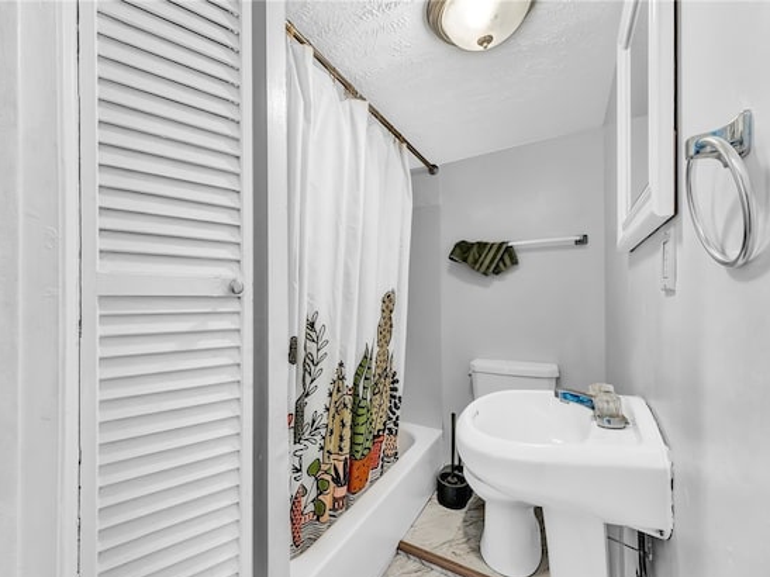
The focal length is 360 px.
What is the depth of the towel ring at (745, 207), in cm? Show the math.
Endpoints: (706, 135), (736, 268)
Physical size ≈ 14.7 cm
Size in pixels = √((736 - 706)² + (268 - 135)²) = 136 px
Distance = focal length × physical size / size in pixels = 360 × 14.7 / 136 = 38.9 cm
